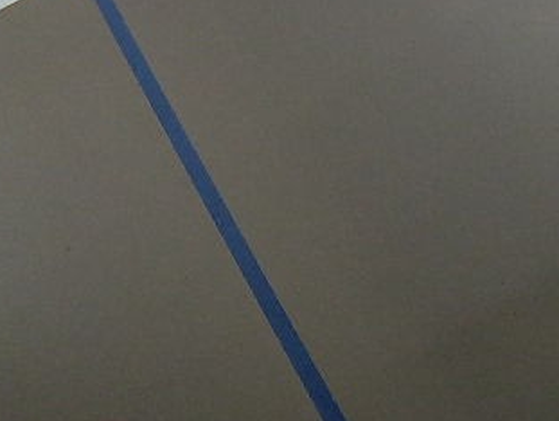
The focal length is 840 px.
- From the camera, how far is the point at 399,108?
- 47.6 cm.
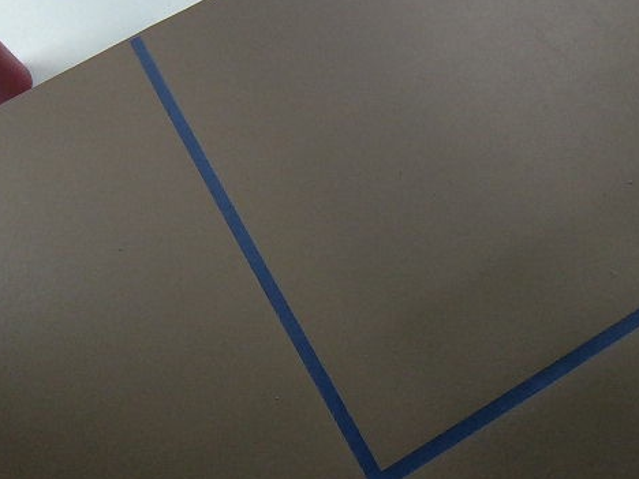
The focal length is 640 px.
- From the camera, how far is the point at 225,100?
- 50.8 cm.
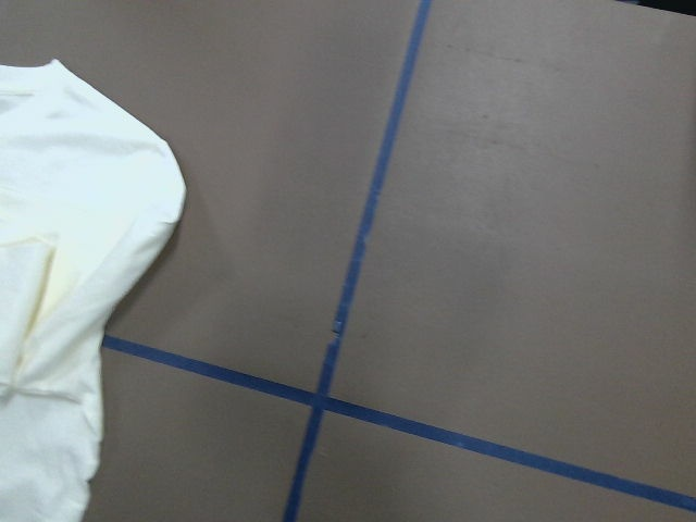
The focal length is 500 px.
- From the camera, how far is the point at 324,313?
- 40.5 cm.
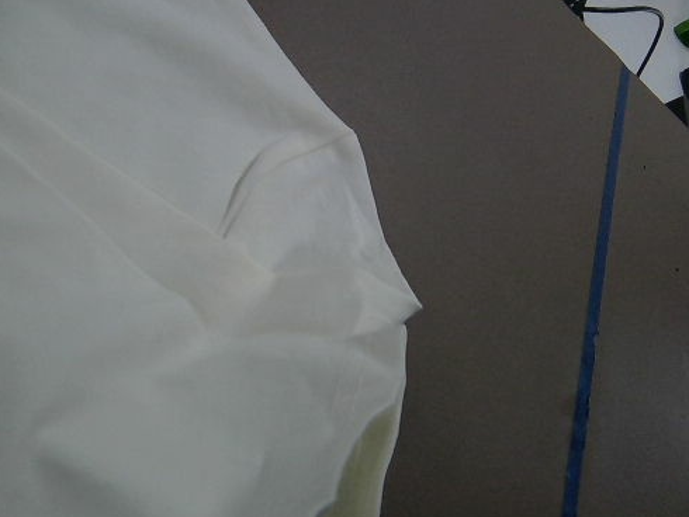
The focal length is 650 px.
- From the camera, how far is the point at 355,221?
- 27.5 cm.
